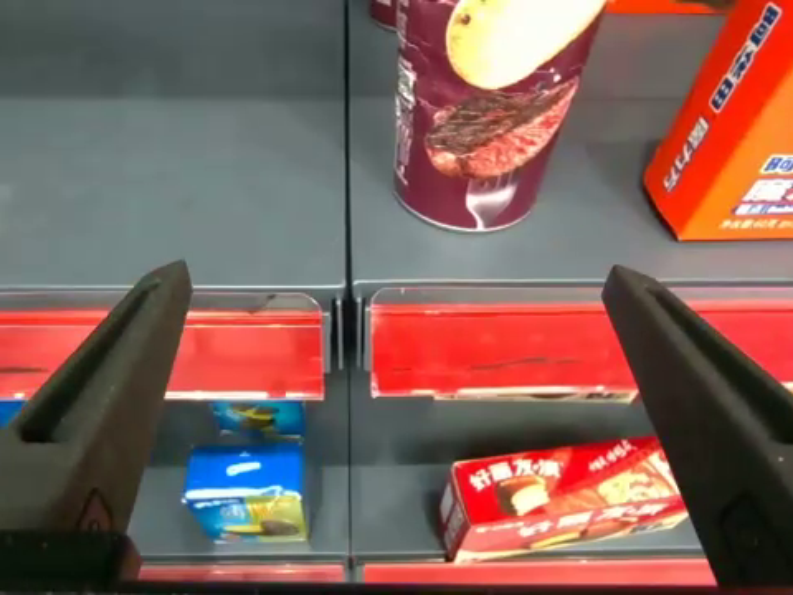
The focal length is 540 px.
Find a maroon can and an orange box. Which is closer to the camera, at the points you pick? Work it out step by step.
Maroon can: at (494, 52), depth ≈ 17.5 cm
Orange box: at (770, 167), depth ≈ 20.1 cm
Depths: 17.5 < 20.1
Closer to the camera: maroon can
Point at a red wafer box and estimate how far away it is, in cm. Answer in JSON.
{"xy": [539, 501], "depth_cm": 45.8}
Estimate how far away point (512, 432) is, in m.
0.610
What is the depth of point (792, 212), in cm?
21.9
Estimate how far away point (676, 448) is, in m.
0.096
